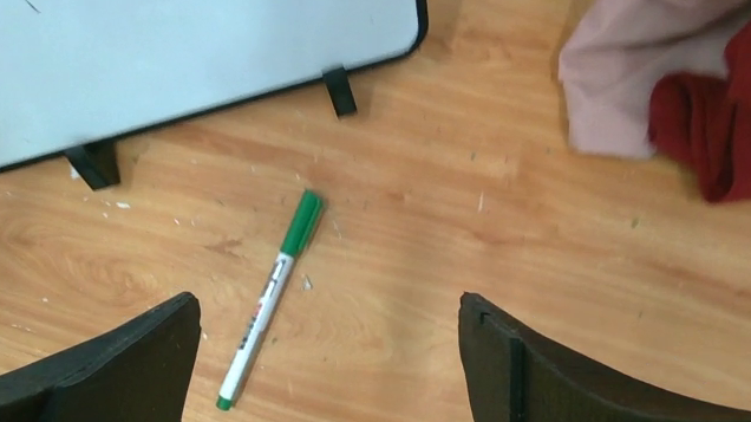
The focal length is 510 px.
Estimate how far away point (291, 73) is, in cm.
28.8
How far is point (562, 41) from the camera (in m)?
0.32
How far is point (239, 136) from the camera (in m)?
0.33
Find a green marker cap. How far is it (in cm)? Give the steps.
Pixel: (309, 207)
Edges: (290, 256), (316, 193)
Apparent size = sqrt((316 - 290)^2 + (256 - 193)^2) = 68 px
Physical size ≈ 4.1 cm
Depth = focal length * physical size / apparent size = 510 * 4.1 / 68 = 30.8 cm
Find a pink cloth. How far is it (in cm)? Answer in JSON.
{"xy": [674, 6], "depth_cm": 25.5}
